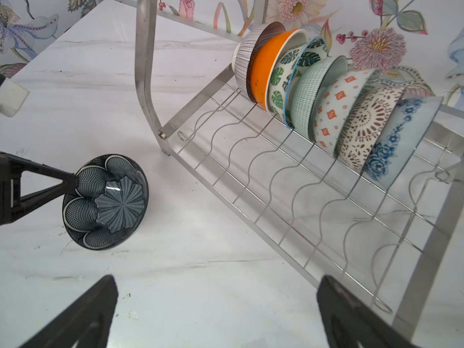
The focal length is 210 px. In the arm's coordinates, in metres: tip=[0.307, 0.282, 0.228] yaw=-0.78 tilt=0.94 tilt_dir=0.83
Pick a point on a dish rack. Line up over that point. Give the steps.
Dish rack: at (146, 73)
Spot straight below the gripper: (220, 282)
Gap right in the image ≈ -0.077 m
Gap up in the image ≈ 0.199 m
Image right, in the arm's axes = (cos(yaw), sin(yaw)) = (cos(-0.78), sin(-0.78)) = (0.711, -0.703)
Image up, in the arm's axes = (-sin(yaw), cos(yaw)) = (0.703, 0.711)
Move = gap right × image right + gap up × image up = -0.077 × (0.711, -0.703) + 0.199 × (0.703, 0.711) = (0.085, 0.196) m
New position = tip + move = (0.307, 0.282) + (0.085, 0.196) = (0.392, 0.478) m
Length of the move = √(0.085² + 0.196²) = 0.214 m
Already lined up (within 0.02 m)? 0.214 ≥ 0.02, so no
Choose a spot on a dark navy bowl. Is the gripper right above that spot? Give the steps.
Dark navy bowl: at (106, 201)
Spot straight below the gripper: (220, 282)
Gap right in the image ≈ -0.162 m
Gap up in the image ≈ 0.098 m
Image right, in the arm's axes = (cos(yaw), sin(yaw)) = (cos(-0.78), sin(-0.78)) = (0.711, -0.703)
Image up, in the arm's axes = (-sin(yaw), cos(yaw)) = (0.703, 0.711)
Move = gap right × image right + gap up × image up = -0.162 × (0.711, -0.703) + 0.098 × (0.703, 0.711) = (-0.046, 0.184) m
New position = tip + move = (0.307, 0.282) + (-0.046, 0.184) = (0.261, 0.466) m
Length of the move = √((-0.046)² + 0.184²) = 0.190 m
Lined up (within 0.02 m)? 0.190 ≥ 0.02, so no
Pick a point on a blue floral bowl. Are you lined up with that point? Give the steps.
Blue floral bowl: at (397, 137)
Spot straight below the gripper: (220, 282)
Gap right in the image ≈ 0.202 m
Gap up in the image ≈ 0.134 m
Image right, in the arm's axes = (cos(yaw), sin(yaw)) = (cos(-0.78), sin(-0.78)) = (0.711, -0.703)
Image up, in the arm's axes = (-sin(yaw), cos(yaw)) = (0.703, 0.711)
Move = gap right × image right + gap up × image up = 0.202 × (0.711, -0.703) + 0.134 × (0.703, 0.711) = (0.238, -0.047) m
New position = tip + move = (0.307, 0.282) + (0.238, -0.047) = (0.545, 0.235) m
Length of the move = √(0.238² + (-0.047)²) = 0.243 m
Lined up (within 0.02 m)? 0.243 ≥ 0.02, so no
